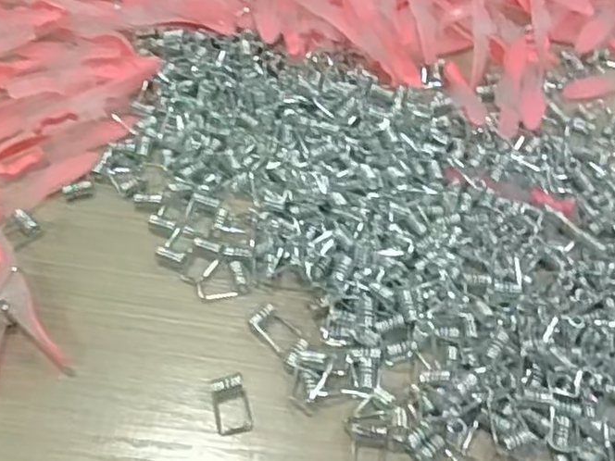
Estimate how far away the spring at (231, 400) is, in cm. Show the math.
Edge pixels: (225, 375), (236, 434)
True span ≈ 2.4 cm
Span in the image = sqrt((236 - 225)^2 + (434 - 375)^2) = 60 px
Focal length ≈ 660 px
Depth = focal length * true span / span in the image = 660 * 2.4 / 60 = 26.4 cm
